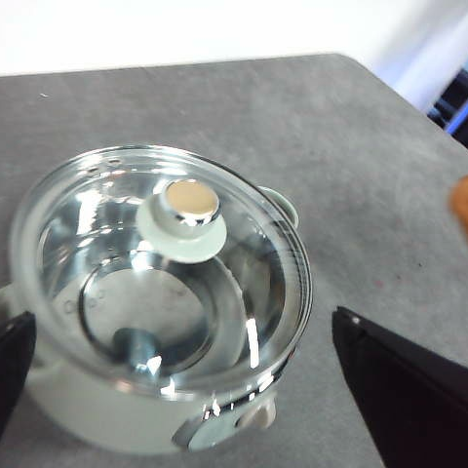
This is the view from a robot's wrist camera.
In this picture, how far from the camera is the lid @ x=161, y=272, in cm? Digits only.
49.2
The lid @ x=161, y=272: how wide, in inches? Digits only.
9.2
